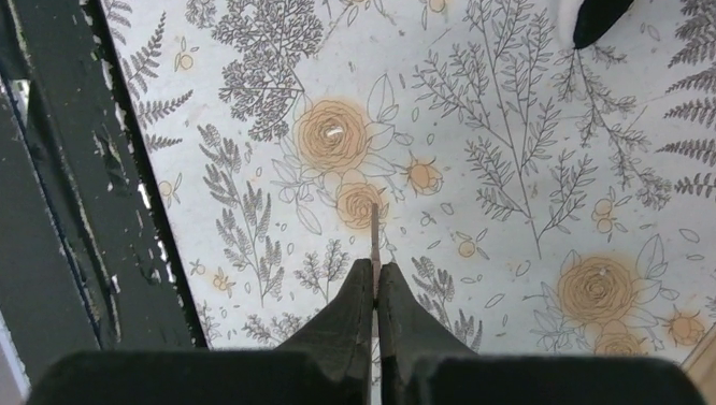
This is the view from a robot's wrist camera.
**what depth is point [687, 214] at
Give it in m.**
0.241 metres or so.

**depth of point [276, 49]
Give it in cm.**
25.5 centimetres.

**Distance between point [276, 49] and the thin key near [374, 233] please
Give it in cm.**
Best guess: 11.3 centimetres.

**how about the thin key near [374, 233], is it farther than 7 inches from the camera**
yes

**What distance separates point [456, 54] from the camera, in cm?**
About 24.3 centimetres.

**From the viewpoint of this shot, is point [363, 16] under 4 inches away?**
no

